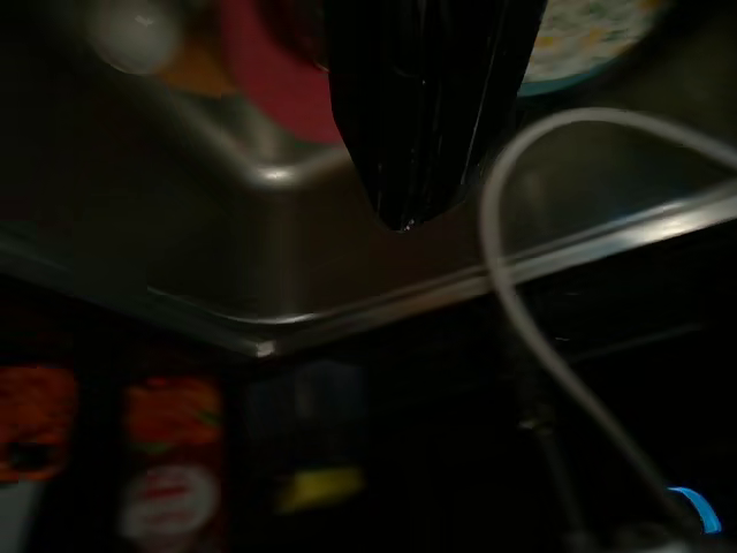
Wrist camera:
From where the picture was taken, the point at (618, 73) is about 43.2 centimeters away.
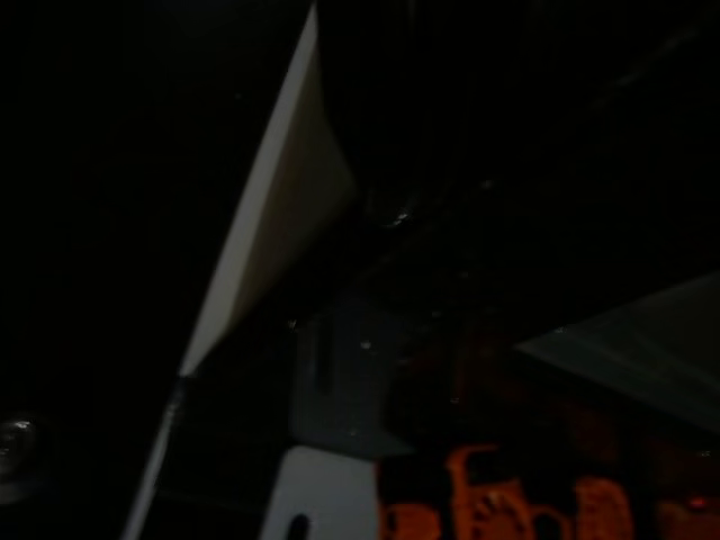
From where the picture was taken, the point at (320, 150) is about 10.7 centimeters away.
